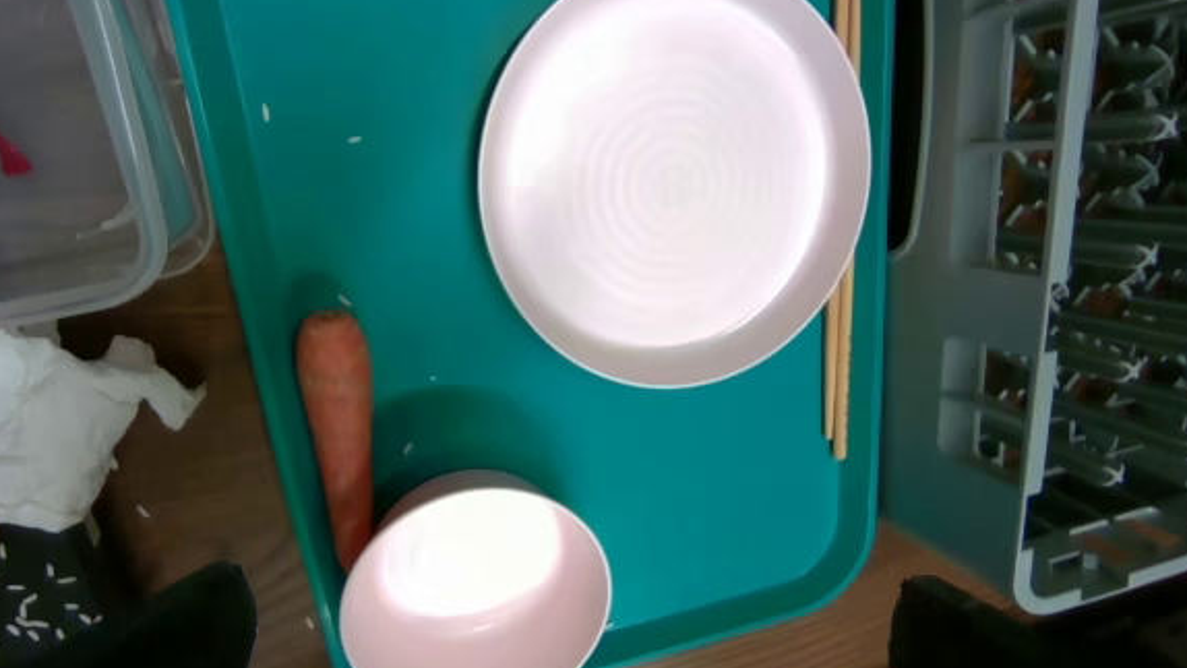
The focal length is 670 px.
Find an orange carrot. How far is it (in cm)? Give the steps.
Location: (331, 340)
Opposite edges: (314, 445), (371, 433)
Size in pixels = √((371 - 314)² + (445 - 433)²) = 58 px
Physical size ≈ 2.4 cm
Depth = focal length · physical size / size in pixels = 670 · 2.4 / 58 = 27.7 cm
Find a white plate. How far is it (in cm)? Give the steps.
Location: (677, 145)
Opposite edges: (480, 187), (867, 187)
Size in pixels = 867 - 480 = 387 px
Physical size ≈ 18.5 cm
Depth = focal length · physical size / size in pixels = 670 · 18.5 / 387 = 32.0 cm
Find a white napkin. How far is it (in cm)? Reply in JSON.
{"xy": [23, 414], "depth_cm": 21.8}
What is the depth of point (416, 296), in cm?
29.9
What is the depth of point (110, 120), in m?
0.17
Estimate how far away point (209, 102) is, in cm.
25.0
